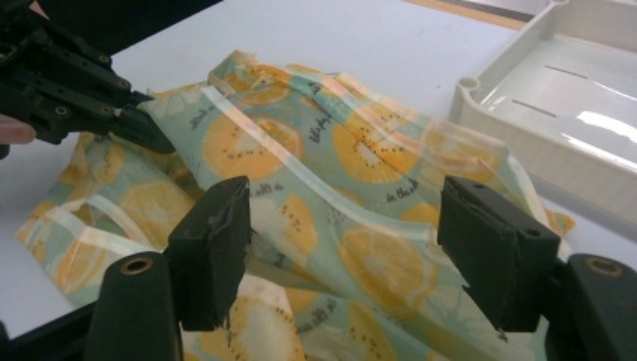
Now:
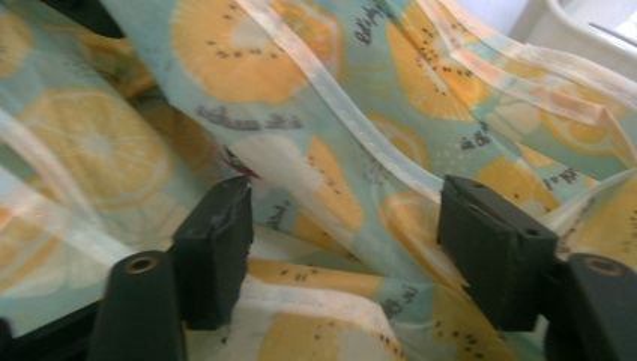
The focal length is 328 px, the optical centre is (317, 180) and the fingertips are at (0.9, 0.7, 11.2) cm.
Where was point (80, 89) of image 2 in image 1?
[150, 182]
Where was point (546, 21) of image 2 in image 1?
[465, 109]
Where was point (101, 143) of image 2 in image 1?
[161, 213]
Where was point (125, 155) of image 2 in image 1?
[175, 219]
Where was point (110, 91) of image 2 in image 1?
[167, 180]
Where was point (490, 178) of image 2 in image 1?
[411, 219]
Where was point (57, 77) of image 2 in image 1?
[137, 177]
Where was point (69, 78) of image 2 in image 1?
[144, 176]
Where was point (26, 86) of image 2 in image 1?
[121, 185]
